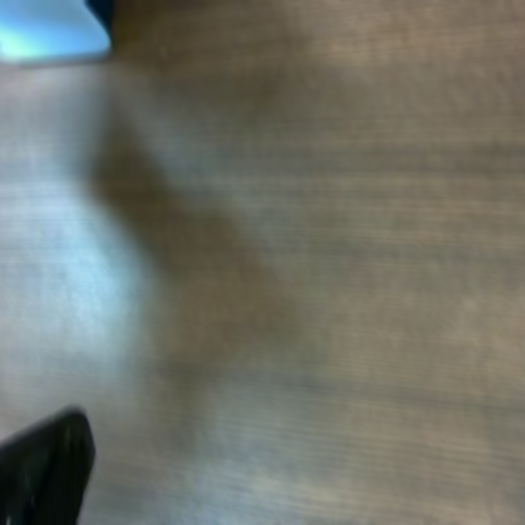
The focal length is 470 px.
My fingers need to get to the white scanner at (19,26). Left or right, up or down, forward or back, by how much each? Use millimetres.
Left 158 millimeters, up 81 millimeters and forward 199 millimeters
